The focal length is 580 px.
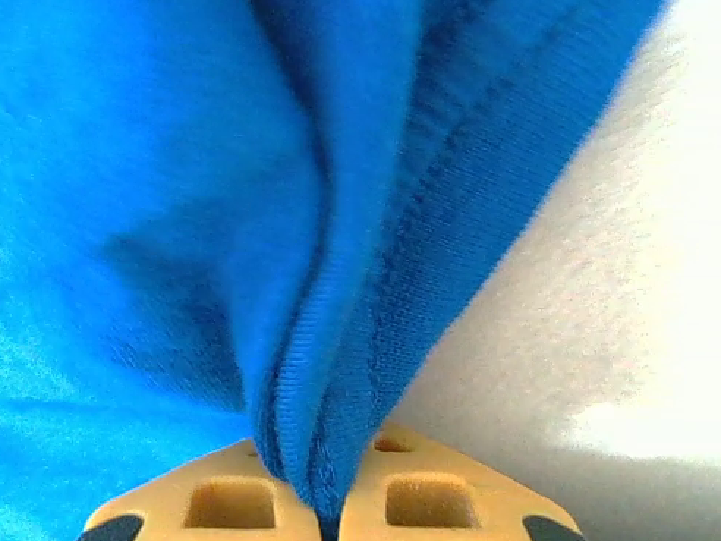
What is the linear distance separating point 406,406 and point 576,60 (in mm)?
63

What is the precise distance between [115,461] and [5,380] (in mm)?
27

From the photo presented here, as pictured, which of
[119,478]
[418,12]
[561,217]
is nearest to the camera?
[418,12]

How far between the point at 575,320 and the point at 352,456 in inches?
1.56

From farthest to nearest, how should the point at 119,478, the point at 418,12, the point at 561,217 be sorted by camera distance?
the point at 119,478, the point at 561,217, the point at 418,12

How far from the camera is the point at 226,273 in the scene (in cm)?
8.2

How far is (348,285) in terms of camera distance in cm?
7.1

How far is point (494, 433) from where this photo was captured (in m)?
0.101

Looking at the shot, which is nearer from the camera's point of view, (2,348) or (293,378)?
(293,378)

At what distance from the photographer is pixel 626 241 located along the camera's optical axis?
0.084 metres

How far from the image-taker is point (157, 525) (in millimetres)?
62

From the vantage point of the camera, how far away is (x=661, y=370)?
88mm

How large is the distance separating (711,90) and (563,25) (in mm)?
23

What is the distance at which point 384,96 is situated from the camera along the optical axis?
67 millimetres

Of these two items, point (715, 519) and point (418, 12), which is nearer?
point (418, 12)

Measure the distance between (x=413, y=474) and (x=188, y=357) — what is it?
1.50 inches

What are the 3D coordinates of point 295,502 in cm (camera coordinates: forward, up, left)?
(6.9, -2.7, 0.8)

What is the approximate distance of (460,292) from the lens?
3.16 inches

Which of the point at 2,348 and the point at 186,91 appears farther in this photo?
the point at 2,348

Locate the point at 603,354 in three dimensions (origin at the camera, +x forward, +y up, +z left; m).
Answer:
(0.090, -0.013, -0.037)

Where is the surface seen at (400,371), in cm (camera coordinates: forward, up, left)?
(8.1, -1.4, -0.5)

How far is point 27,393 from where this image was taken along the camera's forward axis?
110mm
